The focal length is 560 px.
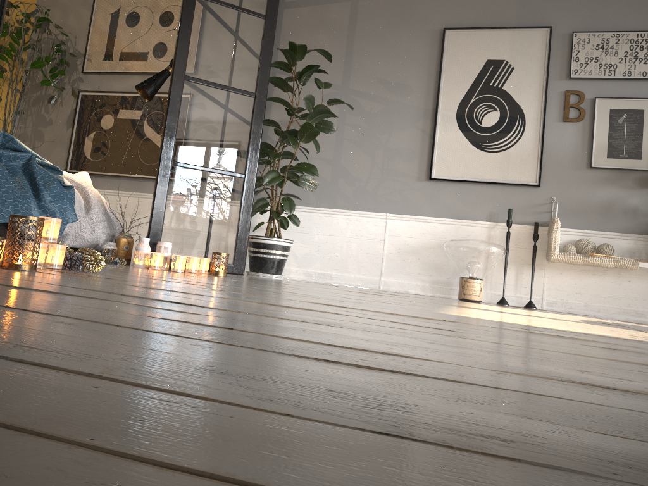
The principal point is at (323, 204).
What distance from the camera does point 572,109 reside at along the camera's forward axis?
13.6 feet

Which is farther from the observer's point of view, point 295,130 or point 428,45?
point 428,45

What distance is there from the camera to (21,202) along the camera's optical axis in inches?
115

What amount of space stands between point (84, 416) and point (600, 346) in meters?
1.51

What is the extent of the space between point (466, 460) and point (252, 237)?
3676 mm

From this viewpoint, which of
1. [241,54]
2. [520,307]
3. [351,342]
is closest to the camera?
[351,342]

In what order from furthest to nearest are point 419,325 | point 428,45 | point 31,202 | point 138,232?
point 138,232 → point 428,45 → point 31,202 → point 419,325

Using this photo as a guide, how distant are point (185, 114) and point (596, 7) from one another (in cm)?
312

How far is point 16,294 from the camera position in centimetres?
123

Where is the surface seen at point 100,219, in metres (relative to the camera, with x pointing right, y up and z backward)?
(-1.39, -0.09, -3.48)

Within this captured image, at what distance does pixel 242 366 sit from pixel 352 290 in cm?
293

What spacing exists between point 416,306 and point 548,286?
74.9 inches

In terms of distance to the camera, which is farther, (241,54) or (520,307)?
(520,307)

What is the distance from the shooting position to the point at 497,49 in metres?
4.34

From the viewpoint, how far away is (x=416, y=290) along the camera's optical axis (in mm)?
4269

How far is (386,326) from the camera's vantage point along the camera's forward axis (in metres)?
1.43

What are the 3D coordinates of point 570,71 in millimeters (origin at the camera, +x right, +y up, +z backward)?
(1830, 991, -4156)

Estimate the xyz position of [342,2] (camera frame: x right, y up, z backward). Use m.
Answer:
(0.16, 1.73, -4.79)

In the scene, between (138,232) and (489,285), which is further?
(138,232)

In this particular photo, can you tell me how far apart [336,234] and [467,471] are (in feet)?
13.5

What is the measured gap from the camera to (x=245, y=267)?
4.69 metres

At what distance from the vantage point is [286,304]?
1716 millimetres

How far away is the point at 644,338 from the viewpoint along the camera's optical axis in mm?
2098
